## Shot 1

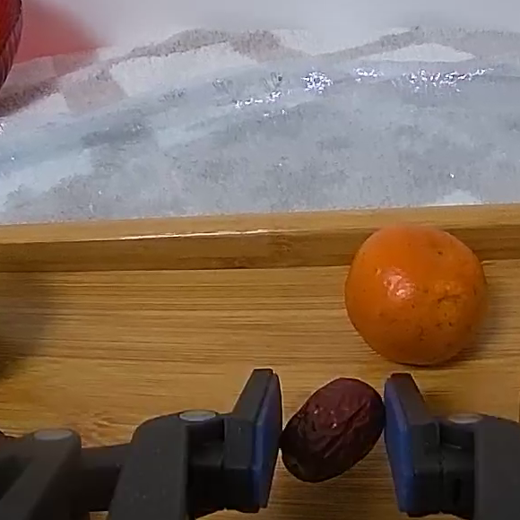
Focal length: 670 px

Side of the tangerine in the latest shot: right.
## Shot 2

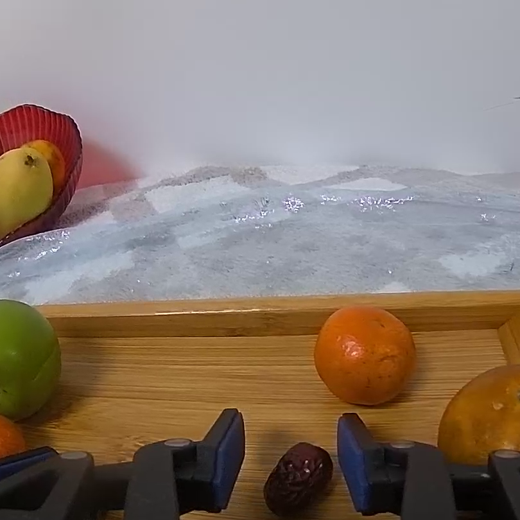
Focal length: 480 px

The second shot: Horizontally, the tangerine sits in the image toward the right.
